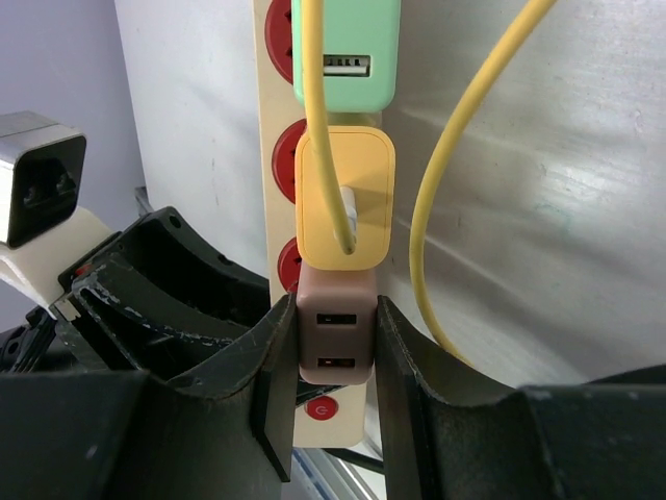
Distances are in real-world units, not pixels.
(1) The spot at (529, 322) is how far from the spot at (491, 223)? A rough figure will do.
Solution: 4 cm
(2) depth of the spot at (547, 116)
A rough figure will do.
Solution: 12 cm
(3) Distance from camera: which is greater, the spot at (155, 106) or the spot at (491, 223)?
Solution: the spot at (155, 106)
